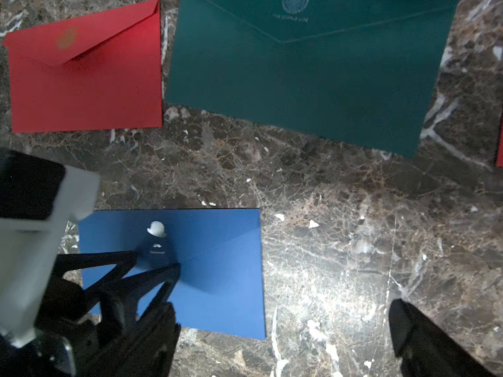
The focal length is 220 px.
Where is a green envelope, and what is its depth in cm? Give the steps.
Location: (309, 56)
Edge pixels: (178, 13), (437, 70)
Size in pixels = sqrt((437 - 178)**2 + (70 - 13)**2) = 265 px
Actual size ~ 22.0 cm
Distance = focal length * actual size / size in pixels = 220 * 22.0 / 265 = 18.3 cm
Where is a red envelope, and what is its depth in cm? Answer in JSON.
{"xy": [85, 76], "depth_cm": 23.7}
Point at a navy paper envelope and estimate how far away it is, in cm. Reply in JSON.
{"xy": [214, 238], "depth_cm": 20.8}
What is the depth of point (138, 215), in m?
0.23
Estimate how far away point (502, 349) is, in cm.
15.3
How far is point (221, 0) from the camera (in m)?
0.19
